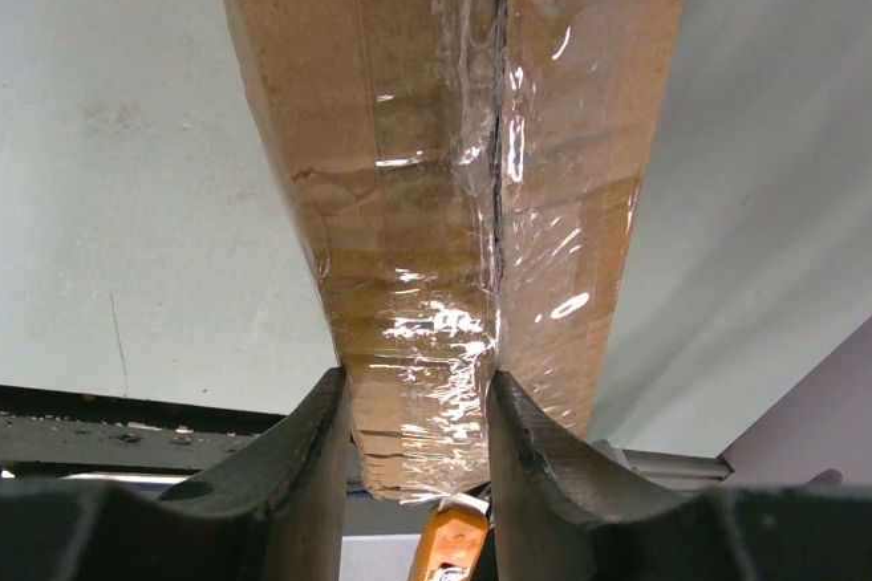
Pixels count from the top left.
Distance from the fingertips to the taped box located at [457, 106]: 7 centimeters.
